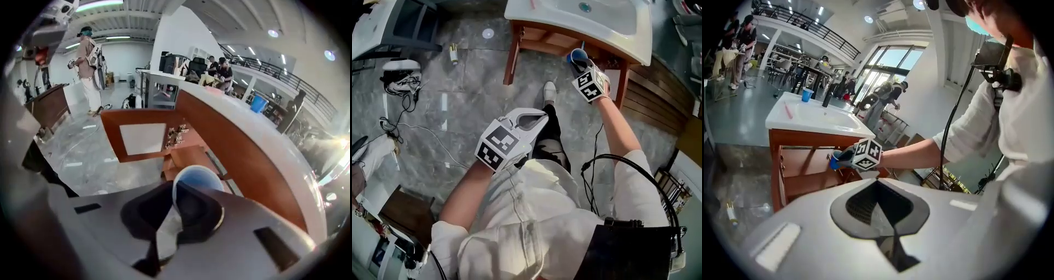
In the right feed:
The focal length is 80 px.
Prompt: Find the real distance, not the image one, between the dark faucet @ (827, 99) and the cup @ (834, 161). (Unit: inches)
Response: The straight-line distance between the dark faucet @ (827, 99) and the cup @ (834, 161) is 17.7in.

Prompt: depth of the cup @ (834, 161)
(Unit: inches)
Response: The cup @ (834, 161) appears at a camera distance of 13.2in.

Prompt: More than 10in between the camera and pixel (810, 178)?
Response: yes

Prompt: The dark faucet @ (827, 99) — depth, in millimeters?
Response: In camera coordinates, the dark faucet @ (827, 99) has a depth of 500mm.

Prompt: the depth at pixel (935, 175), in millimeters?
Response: From the lens, pixel (935, 175) is about 1893mm away.

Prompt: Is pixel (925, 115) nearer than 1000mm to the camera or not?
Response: no

